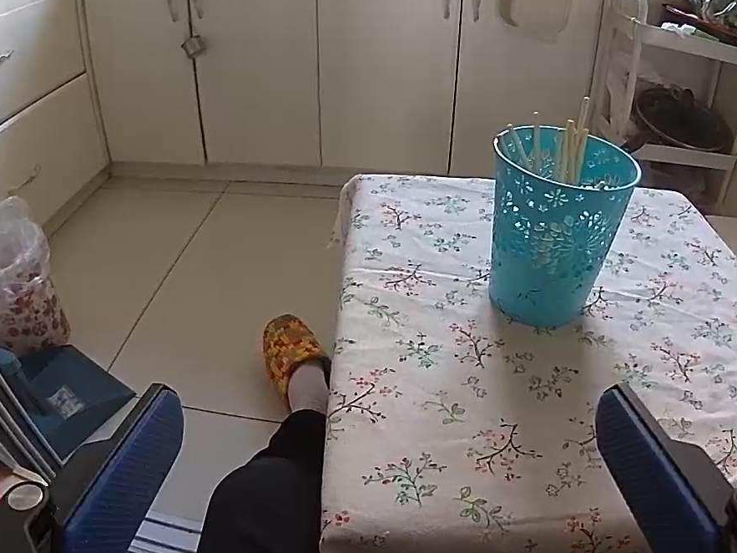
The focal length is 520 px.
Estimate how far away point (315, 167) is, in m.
1.501
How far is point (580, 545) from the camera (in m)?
0.295
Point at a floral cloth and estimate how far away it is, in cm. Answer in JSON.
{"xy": [558, 429], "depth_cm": 37.2}
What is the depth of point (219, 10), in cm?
123.5
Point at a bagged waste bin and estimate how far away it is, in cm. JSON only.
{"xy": [8, 279], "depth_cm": 78.6}
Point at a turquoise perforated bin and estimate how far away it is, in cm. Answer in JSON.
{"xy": [561, 230], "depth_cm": 40.6}
